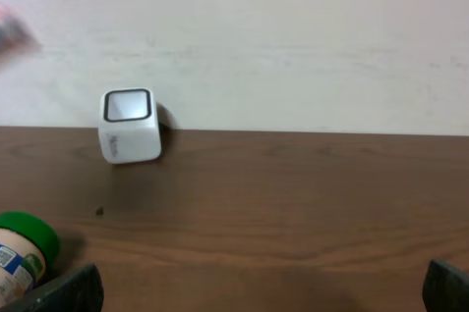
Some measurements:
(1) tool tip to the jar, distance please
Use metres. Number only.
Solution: 0.25
